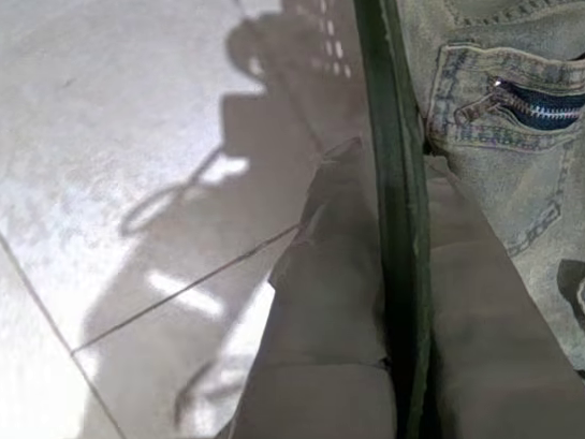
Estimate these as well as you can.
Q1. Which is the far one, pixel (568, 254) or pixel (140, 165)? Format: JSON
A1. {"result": "pixel (140, 165)"}

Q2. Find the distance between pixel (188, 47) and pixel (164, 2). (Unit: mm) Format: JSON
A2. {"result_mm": 46}

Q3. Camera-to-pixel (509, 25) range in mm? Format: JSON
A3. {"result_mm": 303}

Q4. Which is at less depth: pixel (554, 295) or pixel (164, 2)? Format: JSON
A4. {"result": "pixel (554, 295)"}

